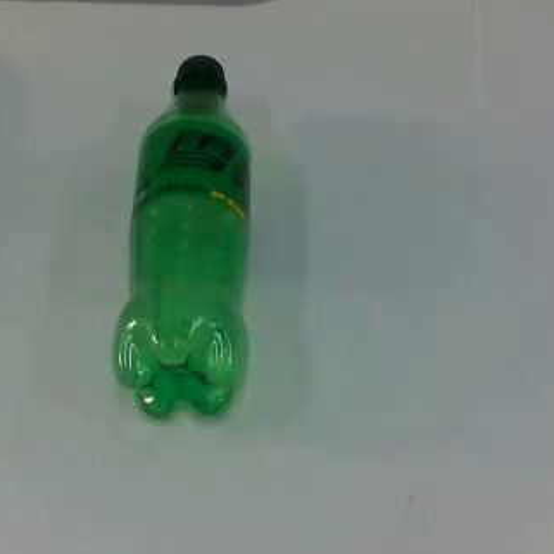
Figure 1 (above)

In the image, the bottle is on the left.
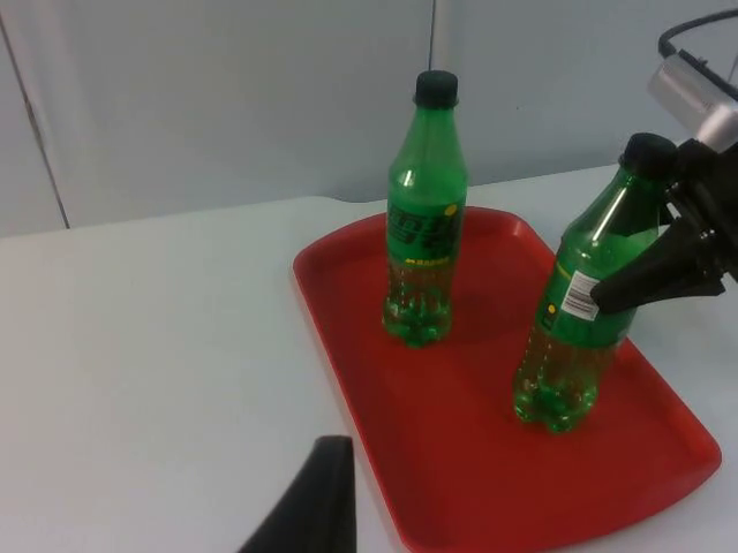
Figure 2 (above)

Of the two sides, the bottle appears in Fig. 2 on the right.
